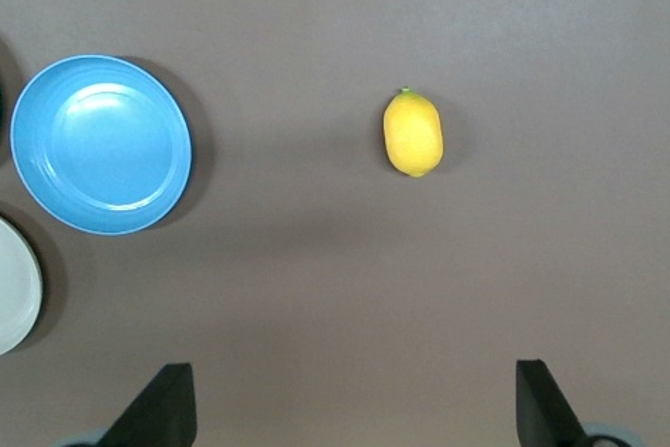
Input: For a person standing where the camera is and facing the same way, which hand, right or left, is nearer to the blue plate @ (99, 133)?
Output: left
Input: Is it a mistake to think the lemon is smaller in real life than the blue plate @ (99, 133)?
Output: no
